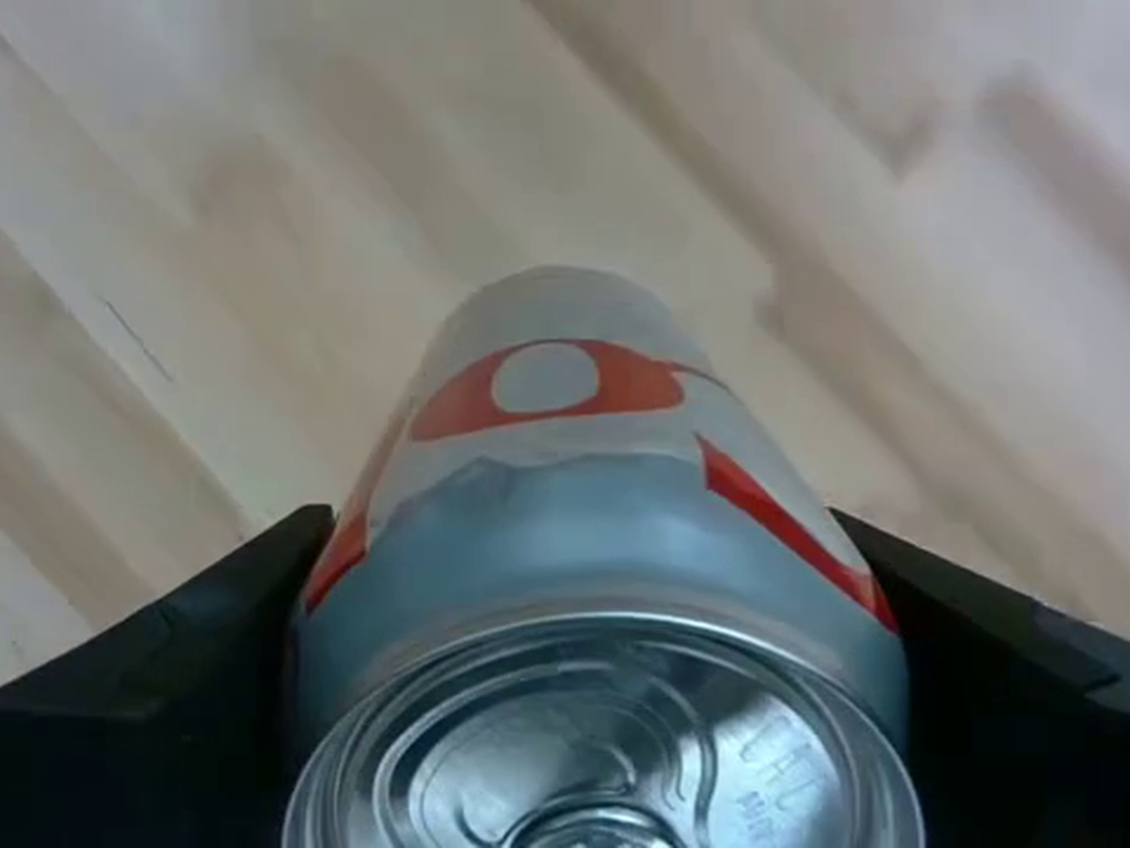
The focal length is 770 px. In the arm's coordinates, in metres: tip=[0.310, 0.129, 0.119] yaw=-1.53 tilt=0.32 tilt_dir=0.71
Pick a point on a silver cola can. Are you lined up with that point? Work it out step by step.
Silver cola can: pixel (601, 672)
Spot straight below the gripper: (588, 546)
Error right in the image ≈ 0.006 m
Error up in the image ≈ 0.002 m
Image right, in the arm's axes = (cos(yaw), sin(yaw)) = (cos(-1.53), sin(-1.53)) = (0.041, -0.999)
Image up, in the arm's axes = (-sin(yaw), cos(yaw)) = (0.999, 0.041)
Move = error right * image right + error up * image up = 0.006 * (0.041, -0.999) + 0.002 * (0.999, 0.041) = (0.002, -0.006) m
Target = tip + move = (0.310, 0.129) + (0.002, -0.006) = (0.312, 0.123) m
Length of the move = sqrt(0.002^2 + (-0.006)^2) = 0.006 m
Lined up (within 0.02 m)? 0.006 < 0.02, so yes
